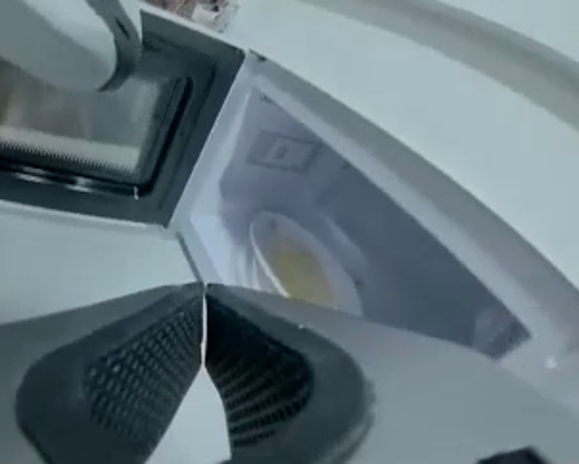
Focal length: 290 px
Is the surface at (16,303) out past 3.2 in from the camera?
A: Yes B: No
A
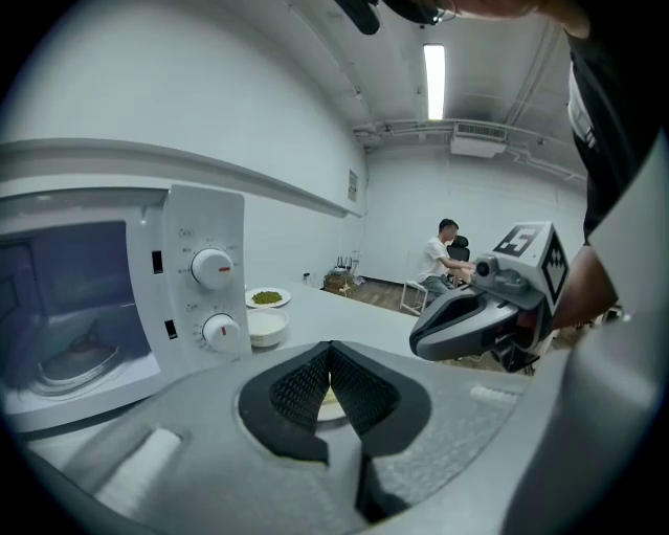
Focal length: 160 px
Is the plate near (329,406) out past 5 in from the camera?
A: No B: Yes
B
